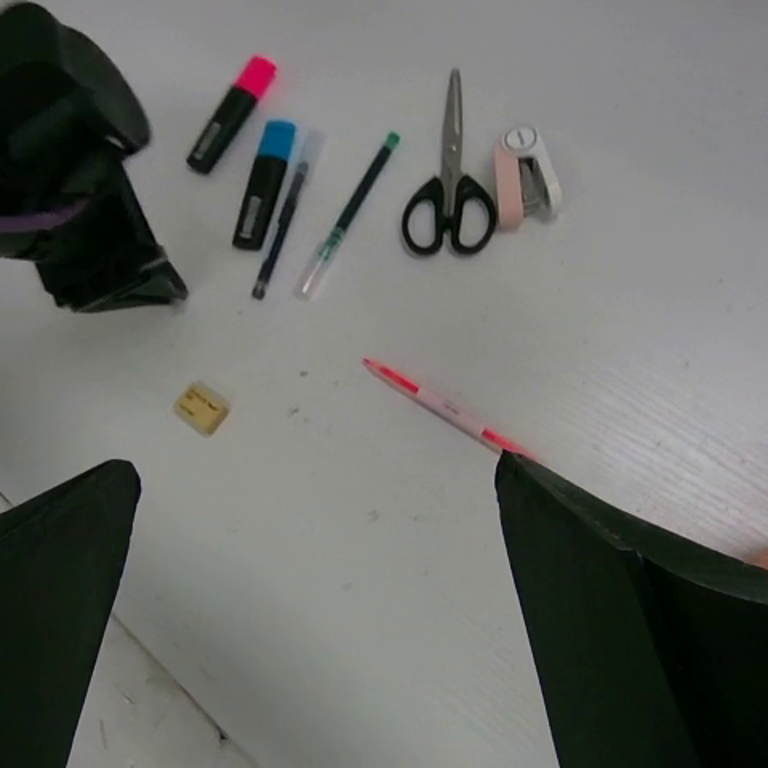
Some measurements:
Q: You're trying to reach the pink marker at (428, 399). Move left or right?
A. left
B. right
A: B
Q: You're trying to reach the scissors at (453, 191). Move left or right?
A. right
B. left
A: A
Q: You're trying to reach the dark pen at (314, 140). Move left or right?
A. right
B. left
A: B
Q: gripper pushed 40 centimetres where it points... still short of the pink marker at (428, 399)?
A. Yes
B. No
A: B
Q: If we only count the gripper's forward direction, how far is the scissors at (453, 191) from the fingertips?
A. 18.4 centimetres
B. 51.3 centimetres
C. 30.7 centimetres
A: C
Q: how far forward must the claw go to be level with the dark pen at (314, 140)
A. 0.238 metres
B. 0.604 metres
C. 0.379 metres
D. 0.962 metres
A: C
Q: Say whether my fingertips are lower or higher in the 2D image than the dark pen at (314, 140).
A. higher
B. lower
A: B
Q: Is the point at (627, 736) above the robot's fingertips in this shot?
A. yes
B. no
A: B
